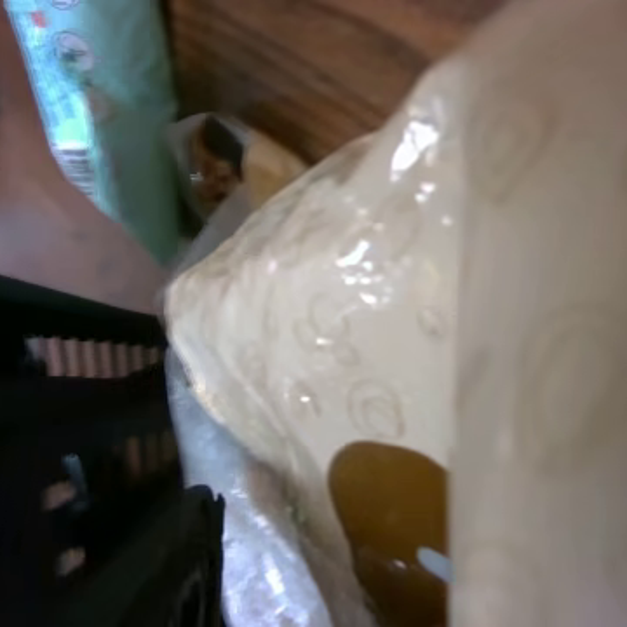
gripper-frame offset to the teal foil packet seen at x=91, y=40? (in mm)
left by 84 mm, up by 75 mm, forward by 115 mm
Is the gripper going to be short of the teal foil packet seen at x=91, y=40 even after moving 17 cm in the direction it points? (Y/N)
N
